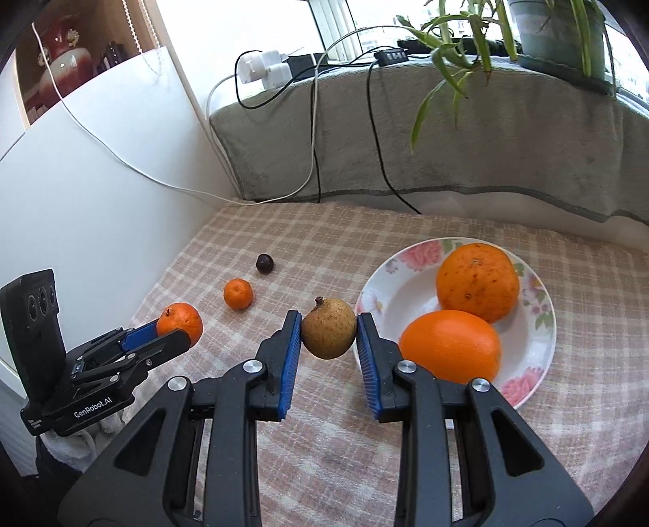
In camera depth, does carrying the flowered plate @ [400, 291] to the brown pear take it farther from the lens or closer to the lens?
Closer.
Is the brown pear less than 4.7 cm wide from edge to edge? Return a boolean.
True
